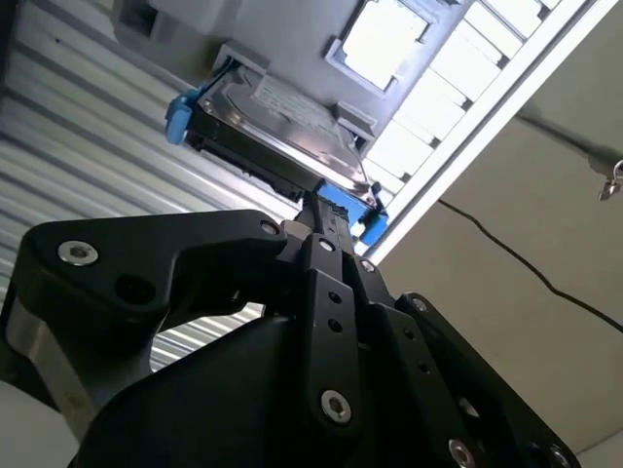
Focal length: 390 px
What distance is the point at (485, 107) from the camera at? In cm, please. About 32.1 centimetres from the camera.
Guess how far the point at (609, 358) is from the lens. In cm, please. Close to 162.0 centimetres.
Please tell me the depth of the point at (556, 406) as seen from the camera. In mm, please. That's 1811 millimetres.
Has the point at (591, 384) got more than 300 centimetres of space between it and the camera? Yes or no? No
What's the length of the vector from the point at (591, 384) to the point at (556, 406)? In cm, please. ~19.5 centimetres
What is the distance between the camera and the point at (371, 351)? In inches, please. The depth is 3.7 inches.
